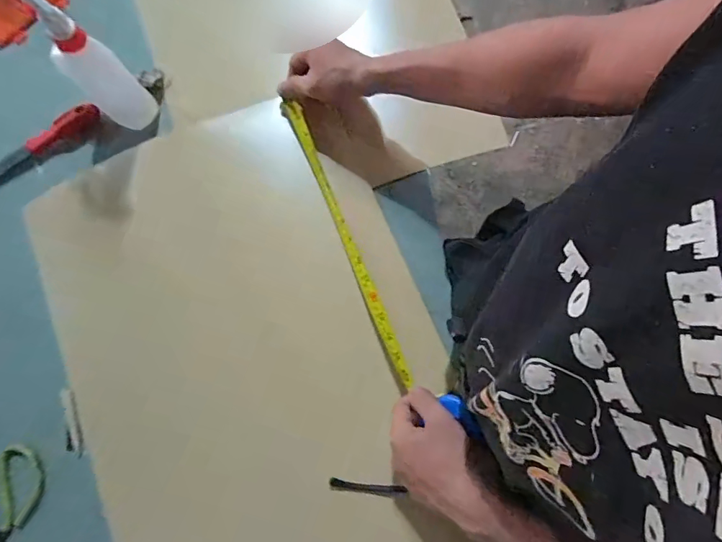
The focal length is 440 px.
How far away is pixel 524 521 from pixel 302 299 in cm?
40.7

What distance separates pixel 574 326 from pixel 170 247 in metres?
0.57

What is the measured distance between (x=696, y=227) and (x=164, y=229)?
63.1 centimetres

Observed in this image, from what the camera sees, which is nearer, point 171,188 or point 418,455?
point 418,455

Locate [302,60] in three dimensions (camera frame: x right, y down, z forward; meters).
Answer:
(-0.074, -0.267, 0.544)

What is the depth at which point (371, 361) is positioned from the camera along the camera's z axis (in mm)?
648

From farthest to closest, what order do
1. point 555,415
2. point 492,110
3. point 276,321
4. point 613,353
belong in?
point 276,321
point 492,110
point 555,415
point 613,353

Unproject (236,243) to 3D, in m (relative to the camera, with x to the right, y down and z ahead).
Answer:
(-0.187, -0.042, 0.663)

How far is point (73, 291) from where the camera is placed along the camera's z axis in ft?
1.89

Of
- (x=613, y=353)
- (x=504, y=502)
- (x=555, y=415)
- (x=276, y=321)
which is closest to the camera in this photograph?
(x=613, y=353)

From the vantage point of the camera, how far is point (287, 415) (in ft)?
1.92

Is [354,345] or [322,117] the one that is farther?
[354,345]

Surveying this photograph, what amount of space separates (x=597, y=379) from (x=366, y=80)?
40.5cm

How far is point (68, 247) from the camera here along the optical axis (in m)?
0.60

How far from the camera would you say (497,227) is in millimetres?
513

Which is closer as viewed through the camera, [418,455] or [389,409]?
[418,455]

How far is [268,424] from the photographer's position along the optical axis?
0.57 meters

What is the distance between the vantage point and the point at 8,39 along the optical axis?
2.163ft

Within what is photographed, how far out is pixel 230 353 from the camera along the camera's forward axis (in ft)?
2.02

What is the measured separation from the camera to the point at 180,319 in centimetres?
61.4

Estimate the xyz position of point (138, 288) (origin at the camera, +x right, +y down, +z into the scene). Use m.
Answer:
(-0.304, 0.024, 0.613)

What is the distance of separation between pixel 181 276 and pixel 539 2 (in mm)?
1620

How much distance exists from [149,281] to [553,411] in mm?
547
